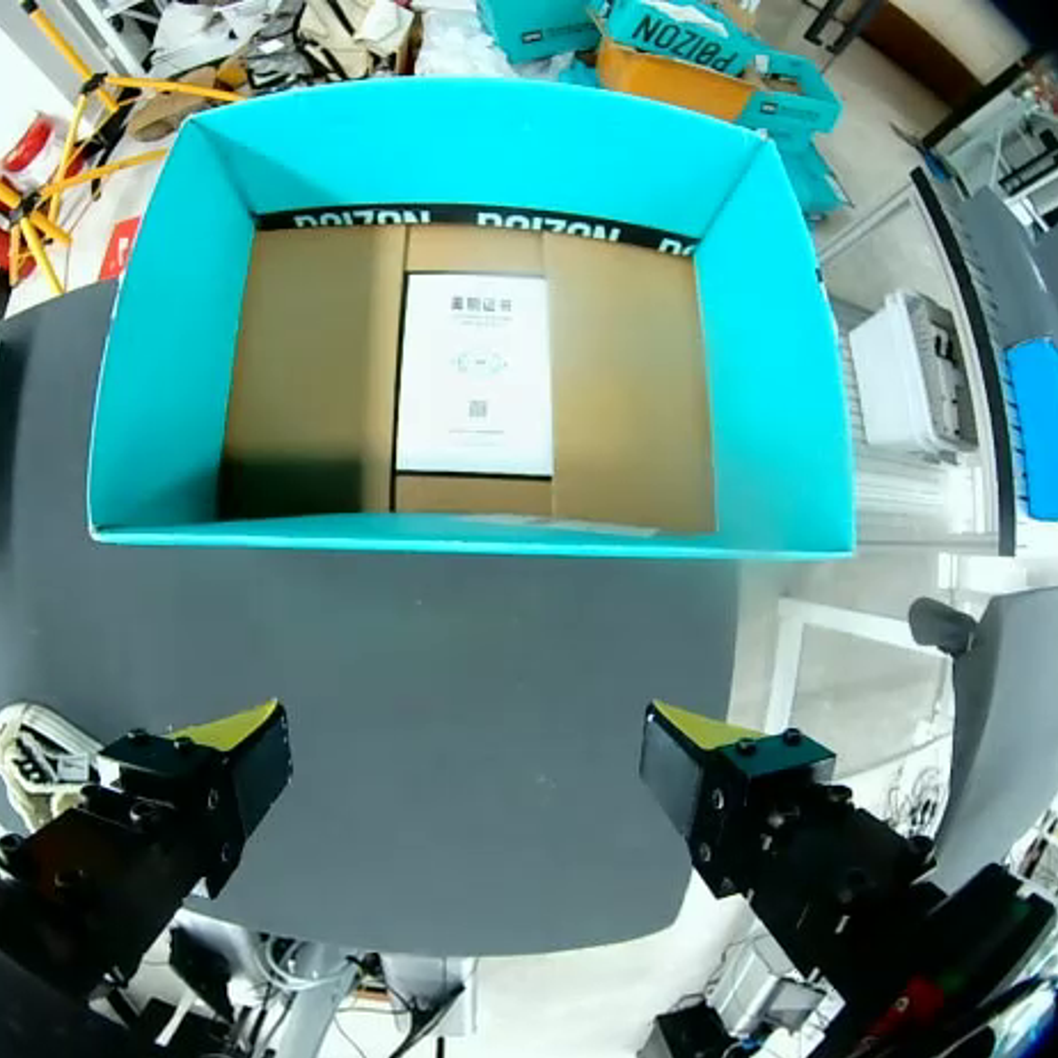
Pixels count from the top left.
Prompt: What distance is the paper card from the camera at, in cm? Answer in JSON.
Response: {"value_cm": 35.0}

Prompt: Estimate the paper card's real width, not how big it looks in the image. Answer in cm. Answer in JSON.
Response: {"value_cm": 11.5}

